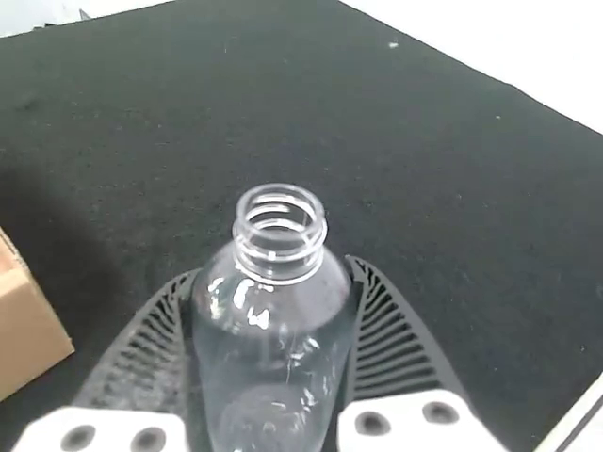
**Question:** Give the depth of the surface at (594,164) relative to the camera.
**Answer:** 297 mm

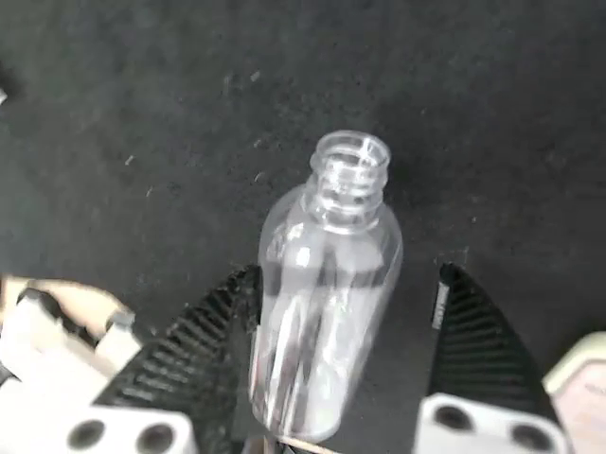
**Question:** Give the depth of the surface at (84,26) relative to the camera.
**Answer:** 128 mm

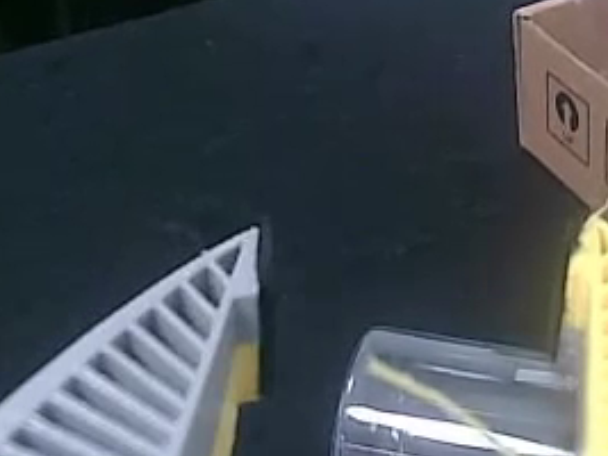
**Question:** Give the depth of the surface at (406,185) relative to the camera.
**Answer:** 369 mm

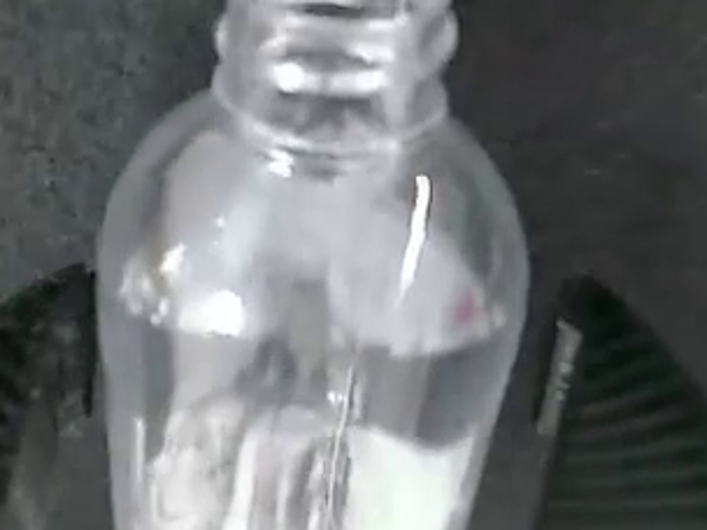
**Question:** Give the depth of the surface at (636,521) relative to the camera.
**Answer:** 96 mm

